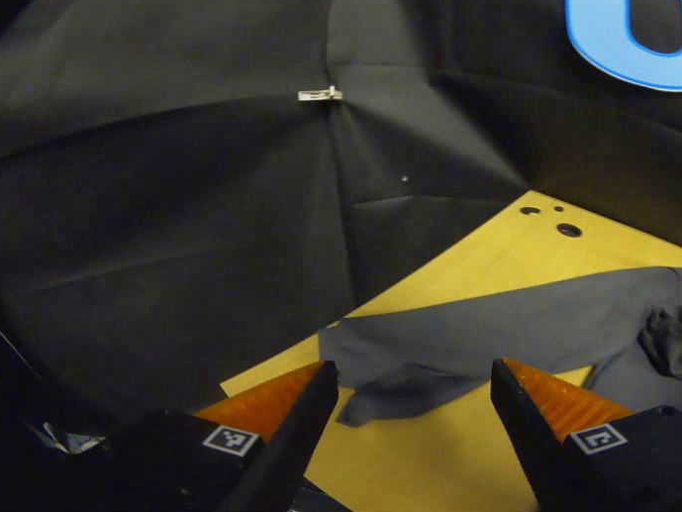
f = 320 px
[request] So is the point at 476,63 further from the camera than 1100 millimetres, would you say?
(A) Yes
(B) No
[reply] B
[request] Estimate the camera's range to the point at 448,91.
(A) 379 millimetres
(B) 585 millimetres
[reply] B
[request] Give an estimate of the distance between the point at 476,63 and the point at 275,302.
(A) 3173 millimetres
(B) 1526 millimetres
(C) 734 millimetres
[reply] C
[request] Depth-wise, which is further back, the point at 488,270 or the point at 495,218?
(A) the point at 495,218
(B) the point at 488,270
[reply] A
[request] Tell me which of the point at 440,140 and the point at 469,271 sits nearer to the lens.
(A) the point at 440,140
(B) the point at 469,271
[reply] B
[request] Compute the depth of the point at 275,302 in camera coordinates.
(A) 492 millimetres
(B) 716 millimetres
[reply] B
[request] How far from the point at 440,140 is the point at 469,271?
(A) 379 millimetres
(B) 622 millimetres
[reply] A
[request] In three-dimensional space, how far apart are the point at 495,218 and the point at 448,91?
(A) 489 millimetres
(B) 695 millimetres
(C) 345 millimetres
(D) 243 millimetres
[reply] C
